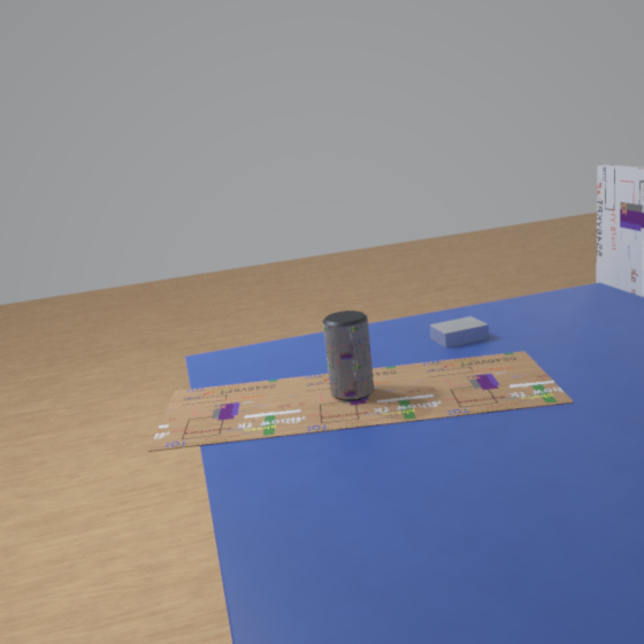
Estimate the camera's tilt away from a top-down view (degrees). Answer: 73°.
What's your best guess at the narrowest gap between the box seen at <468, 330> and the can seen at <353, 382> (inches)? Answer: 8 inches.
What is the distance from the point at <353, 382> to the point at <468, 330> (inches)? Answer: 12 inches.
